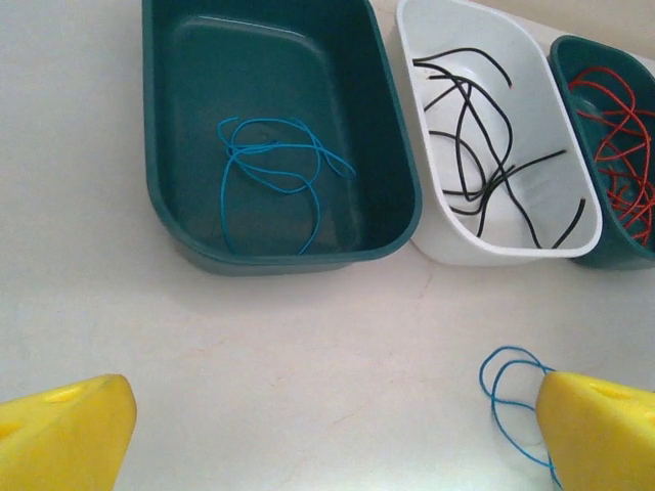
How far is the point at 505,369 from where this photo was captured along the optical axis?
1.030ft

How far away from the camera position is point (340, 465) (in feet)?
0.807

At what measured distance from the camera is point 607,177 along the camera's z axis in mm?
450

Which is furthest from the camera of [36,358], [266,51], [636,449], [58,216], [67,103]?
[266,51]

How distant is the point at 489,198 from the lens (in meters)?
0.372

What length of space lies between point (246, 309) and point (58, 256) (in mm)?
113

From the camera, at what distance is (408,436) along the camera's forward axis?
10.55 inches

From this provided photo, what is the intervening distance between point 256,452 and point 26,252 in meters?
0.174

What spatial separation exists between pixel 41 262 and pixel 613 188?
0.531m

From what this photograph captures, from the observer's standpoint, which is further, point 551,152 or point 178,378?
point 551,152

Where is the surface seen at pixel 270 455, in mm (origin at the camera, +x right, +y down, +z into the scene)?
(-34, 124, 234)

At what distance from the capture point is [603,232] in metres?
0.334

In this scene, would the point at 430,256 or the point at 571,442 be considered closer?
the point at 571,442

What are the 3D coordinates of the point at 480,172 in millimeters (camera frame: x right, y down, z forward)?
(144, -68, 378)

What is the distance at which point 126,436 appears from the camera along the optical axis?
92 millimetres

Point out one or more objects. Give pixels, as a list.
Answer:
- blue cable coil (271,172)

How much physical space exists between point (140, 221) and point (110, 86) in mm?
104

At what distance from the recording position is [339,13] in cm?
32.8
